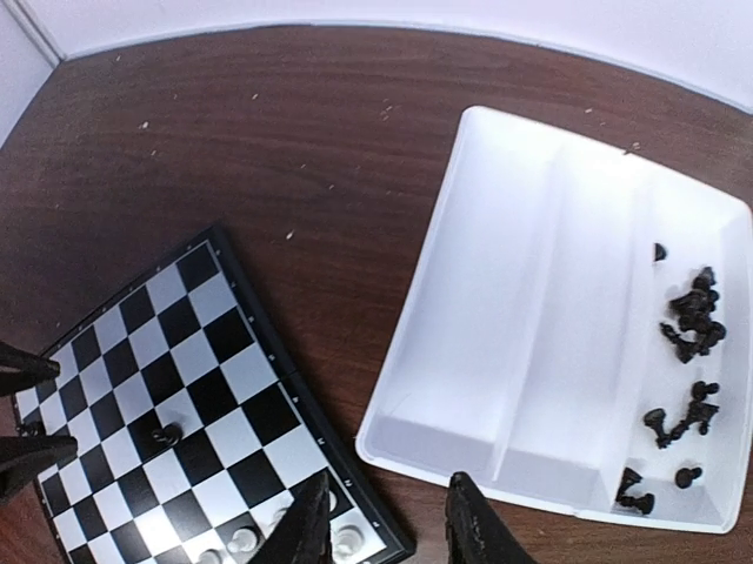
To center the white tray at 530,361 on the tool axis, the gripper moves 99 millimeters right and 68 millimeters down.
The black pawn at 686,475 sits 256 millimeters from the gripper's fingertips.
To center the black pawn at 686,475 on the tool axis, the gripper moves 214 millimeters right and 122 millimeters down.
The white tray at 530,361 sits 192 millimeters from the gripper's fingertips.
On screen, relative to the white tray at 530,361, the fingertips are lower.
